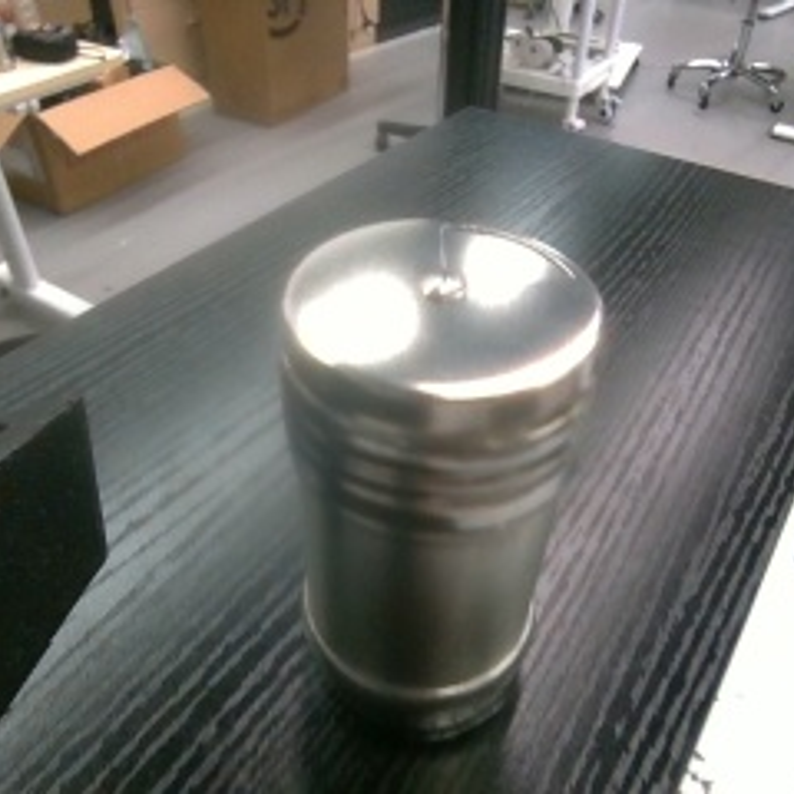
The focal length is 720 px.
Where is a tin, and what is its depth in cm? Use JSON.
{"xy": [438, 474], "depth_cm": 8.4}
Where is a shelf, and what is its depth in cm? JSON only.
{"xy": [699, 282], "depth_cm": 24.2}
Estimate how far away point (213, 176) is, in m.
2.351
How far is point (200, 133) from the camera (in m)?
2.608
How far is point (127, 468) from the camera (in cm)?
17.5
